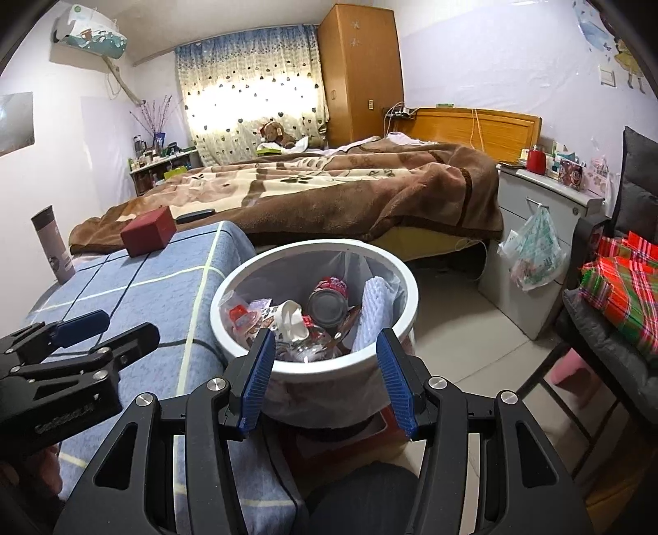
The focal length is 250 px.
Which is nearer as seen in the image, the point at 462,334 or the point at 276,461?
the point at 276,461

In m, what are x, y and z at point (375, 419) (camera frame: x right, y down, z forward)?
(0.091, 0.255, 0.382)

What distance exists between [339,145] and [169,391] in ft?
8.04

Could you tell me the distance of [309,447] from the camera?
0.35 meters

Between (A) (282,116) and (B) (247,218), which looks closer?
(B) (247,218)

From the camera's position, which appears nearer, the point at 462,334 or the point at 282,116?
the point at 462,334

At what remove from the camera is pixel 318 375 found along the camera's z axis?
0.19m

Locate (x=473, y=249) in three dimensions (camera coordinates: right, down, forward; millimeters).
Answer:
(626, -100, 915)

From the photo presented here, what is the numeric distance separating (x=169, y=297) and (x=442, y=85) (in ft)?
6.49

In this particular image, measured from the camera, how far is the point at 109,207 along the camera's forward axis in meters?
1.49

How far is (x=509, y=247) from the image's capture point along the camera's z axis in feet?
2.27

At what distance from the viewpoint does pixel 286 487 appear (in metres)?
0.21

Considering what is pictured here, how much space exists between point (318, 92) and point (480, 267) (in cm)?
236.3

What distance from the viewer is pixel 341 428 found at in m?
0.36

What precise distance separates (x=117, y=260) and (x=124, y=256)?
0.073 feet

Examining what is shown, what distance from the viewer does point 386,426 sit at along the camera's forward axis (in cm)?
36.5

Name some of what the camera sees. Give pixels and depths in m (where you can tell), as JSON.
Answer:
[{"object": "crumpled paper cup", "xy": [290, 319], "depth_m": 0.266}, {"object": "white foam sleeve", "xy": [372, 313], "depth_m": 0.275}, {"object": "plastic bag", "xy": [535, 247], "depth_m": 0.590}, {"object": "white waste bin", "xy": [316, 367], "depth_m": 0.192}, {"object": "upright grey flask", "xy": [52, 243]}, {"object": "brown blanket", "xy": [329, 194], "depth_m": 0.743}]

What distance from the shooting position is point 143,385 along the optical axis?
0.18 metres
